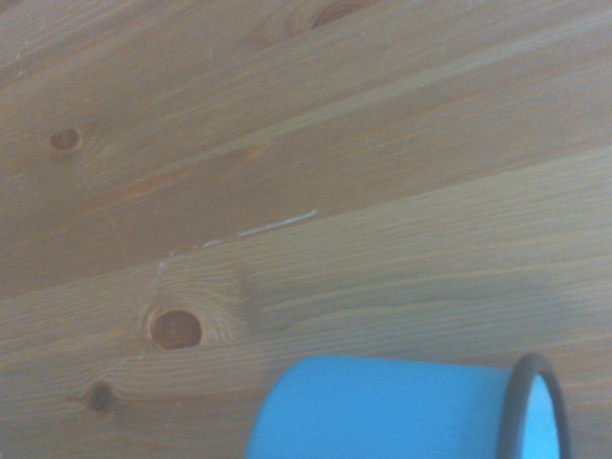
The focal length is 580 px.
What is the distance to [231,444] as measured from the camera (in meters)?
0.263

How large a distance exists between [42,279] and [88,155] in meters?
0.077

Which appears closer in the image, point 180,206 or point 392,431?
point 392,431

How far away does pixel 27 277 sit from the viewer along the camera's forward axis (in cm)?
34.5

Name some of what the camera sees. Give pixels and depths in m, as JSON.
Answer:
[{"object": "mug", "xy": [402, 408], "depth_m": 0.157}]

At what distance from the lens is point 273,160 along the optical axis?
0.278 metres

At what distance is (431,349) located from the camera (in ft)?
0.752

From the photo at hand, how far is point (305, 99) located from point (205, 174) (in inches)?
2.54

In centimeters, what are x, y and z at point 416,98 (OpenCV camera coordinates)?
(4.9, -6.0, 24.9)

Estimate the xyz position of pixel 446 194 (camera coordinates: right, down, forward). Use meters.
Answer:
(0.058, -0.017, 0.237)

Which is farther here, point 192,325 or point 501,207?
point 192,325

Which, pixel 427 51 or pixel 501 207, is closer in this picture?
pixel 501 207

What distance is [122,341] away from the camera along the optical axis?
30.3 centimetres

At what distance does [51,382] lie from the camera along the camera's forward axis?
0.322 meters

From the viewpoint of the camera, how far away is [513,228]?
22.3cm

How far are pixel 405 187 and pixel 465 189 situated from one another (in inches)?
0.97

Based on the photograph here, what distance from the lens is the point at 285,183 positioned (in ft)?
0.896

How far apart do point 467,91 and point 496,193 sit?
45 millimetres
